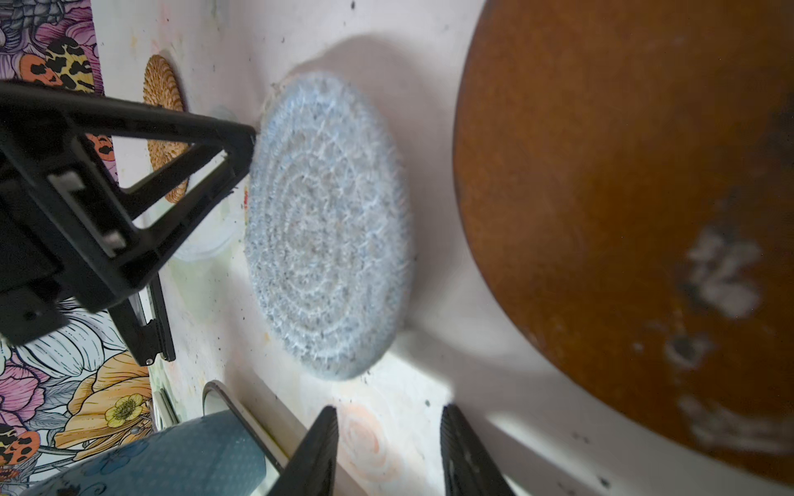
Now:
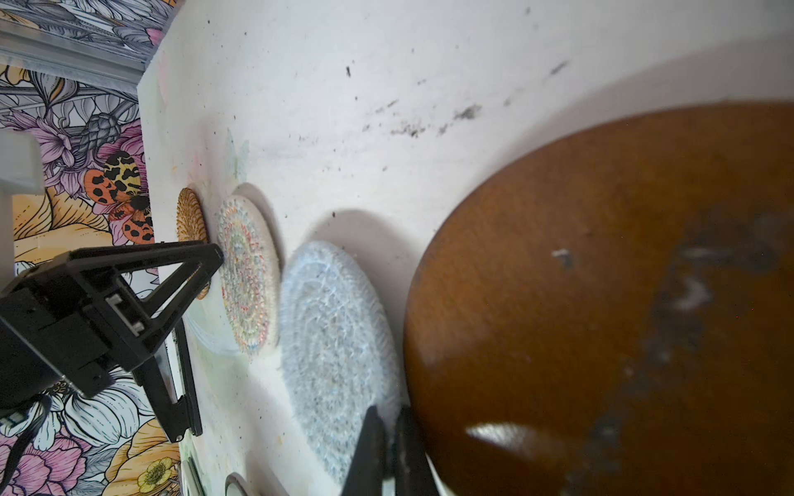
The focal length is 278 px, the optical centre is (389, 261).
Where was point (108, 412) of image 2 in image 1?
[67, 343]
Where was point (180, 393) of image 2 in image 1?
[149, 317]
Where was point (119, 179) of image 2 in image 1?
[66, 72]
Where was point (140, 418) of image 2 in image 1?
[105, 352]
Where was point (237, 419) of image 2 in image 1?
[216, 330]
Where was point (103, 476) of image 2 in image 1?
[65, 409]
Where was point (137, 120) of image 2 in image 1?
[85, 1]
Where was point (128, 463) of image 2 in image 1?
[94, 397]
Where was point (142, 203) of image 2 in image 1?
hidden
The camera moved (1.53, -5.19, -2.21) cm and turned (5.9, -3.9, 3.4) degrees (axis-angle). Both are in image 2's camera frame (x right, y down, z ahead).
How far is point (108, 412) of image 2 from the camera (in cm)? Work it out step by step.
Same point in image 1: (67, 343)
Lens distortion: small, but non-square pixels can throw off triangulation
Depth ≈ 51.6 cm
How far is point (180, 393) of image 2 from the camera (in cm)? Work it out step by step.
Same point in image 1: (149, 317)
Lens distortion: small, but non-square pixels can throw off triangulation
Depth ≈ 39.4 cm
